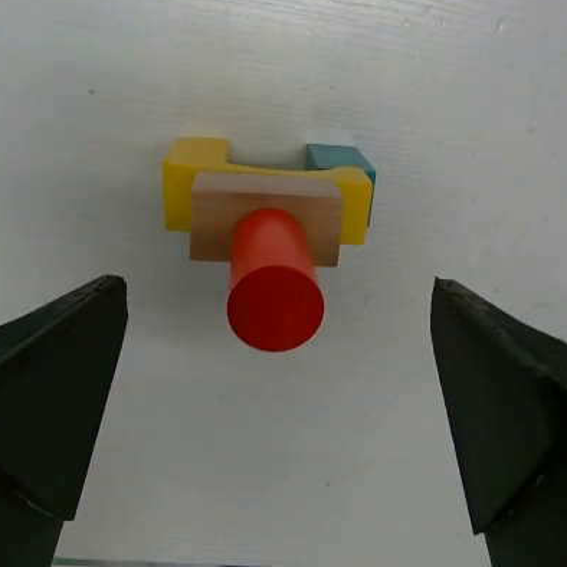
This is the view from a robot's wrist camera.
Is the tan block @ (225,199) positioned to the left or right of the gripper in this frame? left
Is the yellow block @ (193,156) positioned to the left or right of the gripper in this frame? left
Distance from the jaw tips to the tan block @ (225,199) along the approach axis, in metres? ~0.039 m
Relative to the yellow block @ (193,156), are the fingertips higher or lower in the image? lower
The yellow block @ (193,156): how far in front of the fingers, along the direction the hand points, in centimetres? ~8.9 cm
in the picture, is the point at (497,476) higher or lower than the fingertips lower
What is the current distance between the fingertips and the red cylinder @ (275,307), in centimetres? ~1.1 cm
